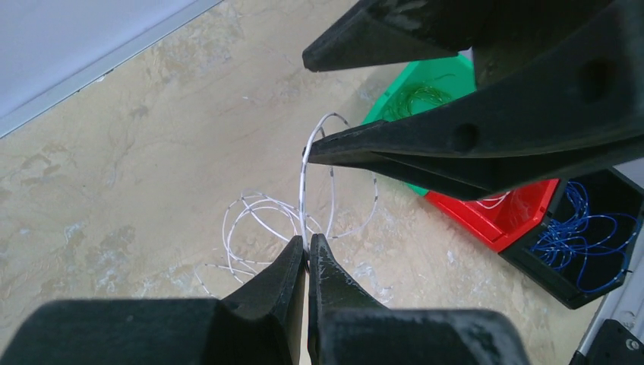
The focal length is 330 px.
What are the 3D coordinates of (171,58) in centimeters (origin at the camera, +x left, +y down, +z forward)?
(21.5, -17.6, 44.8)

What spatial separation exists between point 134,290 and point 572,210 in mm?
579

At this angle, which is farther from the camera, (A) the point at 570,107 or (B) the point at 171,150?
(B) the point at 171,150

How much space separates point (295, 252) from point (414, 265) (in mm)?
345

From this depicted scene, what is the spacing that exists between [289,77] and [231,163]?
155 millimetres

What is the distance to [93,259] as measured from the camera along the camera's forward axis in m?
0.363

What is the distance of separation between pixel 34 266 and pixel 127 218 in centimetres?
10.2

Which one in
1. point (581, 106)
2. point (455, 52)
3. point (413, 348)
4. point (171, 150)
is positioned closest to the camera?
point (413, 348)

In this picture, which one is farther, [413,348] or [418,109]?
[418,109]

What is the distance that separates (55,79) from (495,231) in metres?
0.597

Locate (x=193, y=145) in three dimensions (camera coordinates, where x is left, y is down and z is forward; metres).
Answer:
(0.172, -0.052, 0.420)

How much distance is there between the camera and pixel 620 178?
0.425m

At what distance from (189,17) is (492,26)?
18.67 inches

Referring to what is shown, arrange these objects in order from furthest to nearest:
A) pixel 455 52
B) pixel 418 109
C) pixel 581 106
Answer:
pixel 418 109 → pixel 455 52 → pixel 581 106

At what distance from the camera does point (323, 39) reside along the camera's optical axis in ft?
0.466

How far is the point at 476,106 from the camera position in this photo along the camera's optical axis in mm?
87

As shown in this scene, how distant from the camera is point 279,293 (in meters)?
0.080

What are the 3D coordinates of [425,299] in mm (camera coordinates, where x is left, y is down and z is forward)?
(-126, 145, 416)

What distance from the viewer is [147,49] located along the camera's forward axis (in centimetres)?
44.6

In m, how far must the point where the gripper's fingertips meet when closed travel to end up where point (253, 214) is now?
0.274

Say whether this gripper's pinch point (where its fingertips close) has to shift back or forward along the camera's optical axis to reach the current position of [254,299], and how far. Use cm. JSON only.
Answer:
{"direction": "back", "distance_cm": 7.3}

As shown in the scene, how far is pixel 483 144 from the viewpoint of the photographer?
0.085m

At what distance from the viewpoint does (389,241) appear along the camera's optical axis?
429 millimetres

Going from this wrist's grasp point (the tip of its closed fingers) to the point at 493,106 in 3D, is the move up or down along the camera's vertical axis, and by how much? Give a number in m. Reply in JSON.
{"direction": "up", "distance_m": 0.045}

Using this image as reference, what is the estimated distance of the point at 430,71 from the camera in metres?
0.476

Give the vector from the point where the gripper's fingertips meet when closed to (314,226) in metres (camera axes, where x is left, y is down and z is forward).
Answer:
(0.009, 0.027, 0.270)
